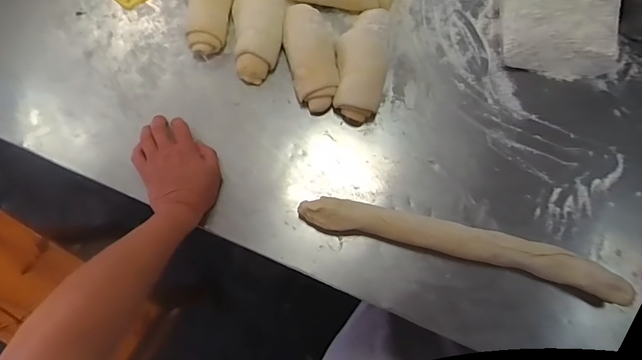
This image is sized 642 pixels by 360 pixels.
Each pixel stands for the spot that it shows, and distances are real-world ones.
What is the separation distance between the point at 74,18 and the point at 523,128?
75.0cm

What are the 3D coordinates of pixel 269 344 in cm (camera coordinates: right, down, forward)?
(-16.1, 52.1, 130.0)

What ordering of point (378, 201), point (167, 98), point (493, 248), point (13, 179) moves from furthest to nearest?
point (13, 179)
point (167, 98)
point (378, 201)
point (493, 248)

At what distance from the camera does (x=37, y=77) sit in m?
0.668

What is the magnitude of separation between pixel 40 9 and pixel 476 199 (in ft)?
2.555

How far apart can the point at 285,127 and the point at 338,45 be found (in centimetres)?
16.3

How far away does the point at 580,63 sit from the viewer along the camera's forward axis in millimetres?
649

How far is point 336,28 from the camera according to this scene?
2.235 ft

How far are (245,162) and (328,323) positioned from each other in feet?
2.794

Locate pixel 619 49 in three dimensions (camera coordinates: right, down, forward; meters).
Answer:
(0.469, -0.206, 0.635)

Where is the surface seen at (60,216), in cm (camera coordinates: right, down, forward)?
(-98.4, 13.6, 156.7)

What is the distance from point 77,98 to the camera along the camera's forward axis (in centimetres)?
64.7

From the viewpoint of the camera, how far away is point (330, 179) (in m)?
0.596

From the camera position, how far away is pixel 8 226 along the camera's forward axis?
0.997 m

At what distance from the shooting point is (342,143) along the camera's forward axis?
614 mm

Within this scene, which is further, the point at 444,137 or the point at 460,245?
the point at 444,137

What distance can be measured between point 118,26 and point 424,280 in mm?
627

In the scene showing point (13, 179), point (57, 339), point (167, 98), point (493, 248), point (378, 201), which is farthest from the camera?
point (13, 179)

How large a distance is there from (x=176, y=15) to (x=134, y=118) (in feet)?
0.674

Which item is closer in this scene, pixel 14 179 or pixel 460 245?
pixel 460 245

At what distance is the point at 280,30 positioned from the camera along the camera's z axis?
650mm

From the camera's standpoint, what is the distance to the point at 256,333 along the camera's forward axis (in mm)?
1294
